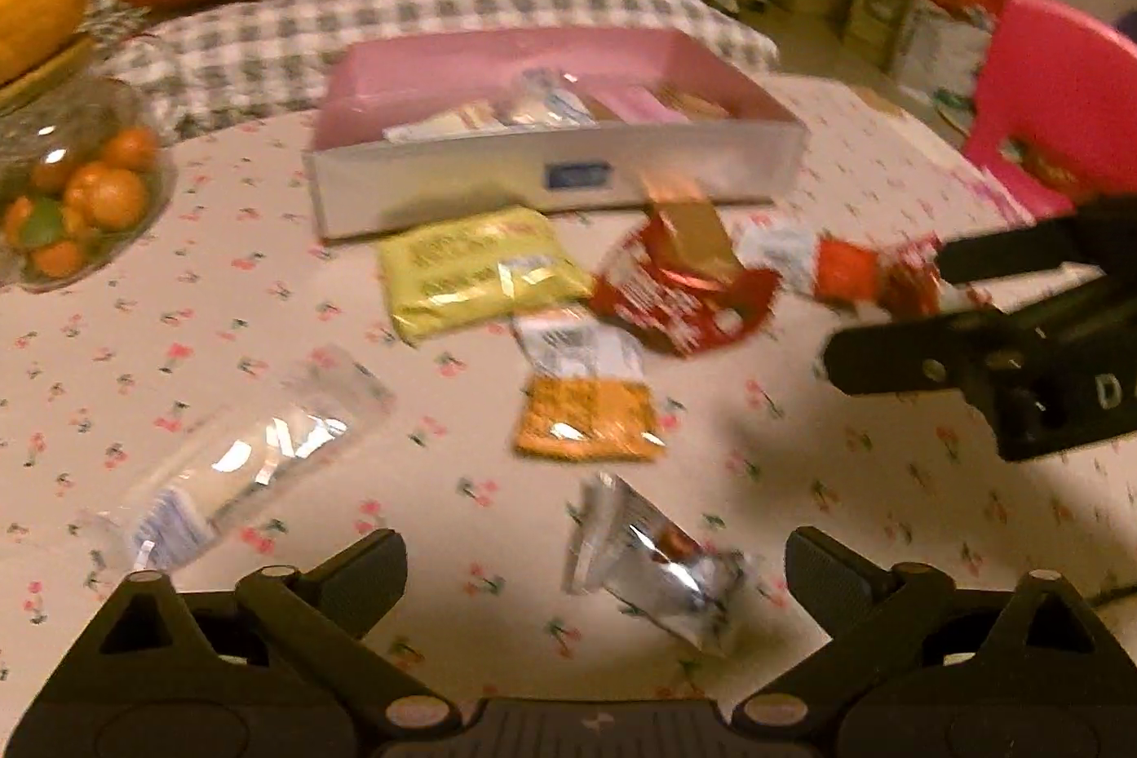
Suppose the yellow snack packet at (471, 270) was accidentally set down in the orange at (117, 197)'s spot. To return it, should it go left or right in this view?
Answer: Right.
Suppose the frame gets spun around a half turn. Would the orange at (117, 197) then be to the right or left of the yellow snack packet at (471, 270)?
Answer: Right.
